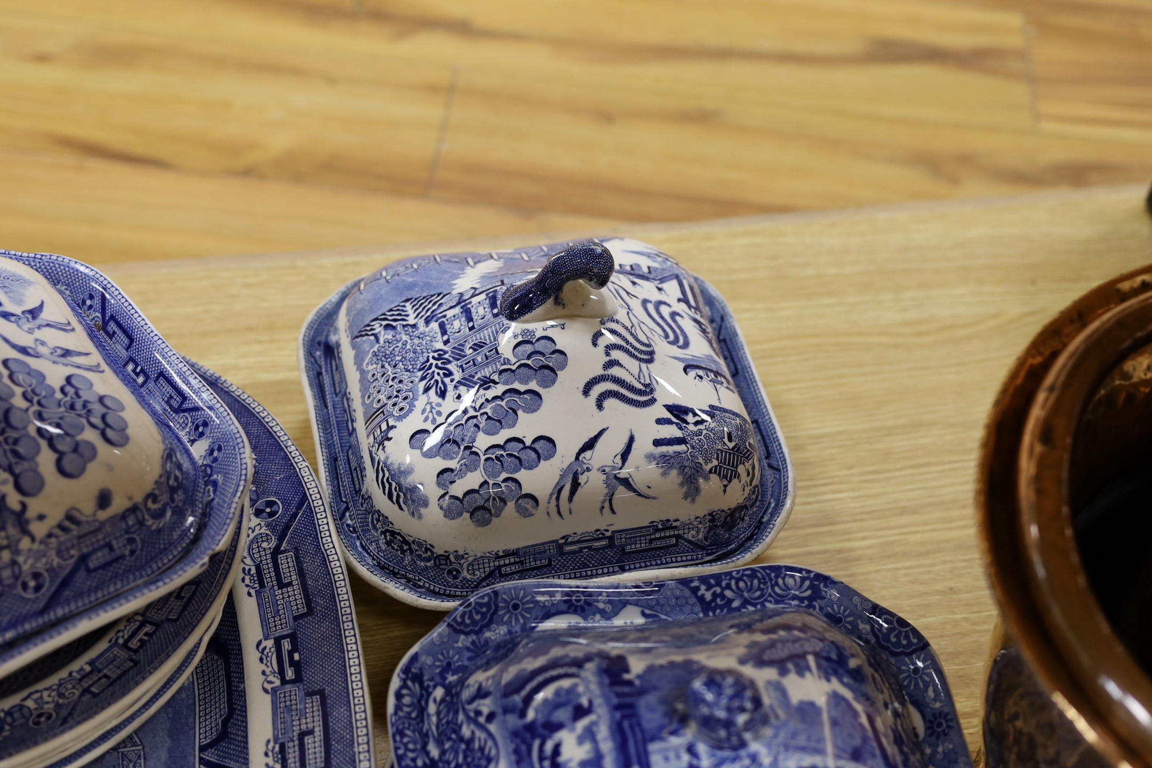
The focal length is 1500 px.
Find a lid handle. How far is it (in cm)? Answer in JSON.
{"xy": [565, 287], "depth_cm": 69.5}
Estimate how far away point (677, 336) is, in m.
0.735
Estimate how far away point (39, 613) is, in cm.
54.5
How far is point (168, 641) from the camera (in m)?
0.599
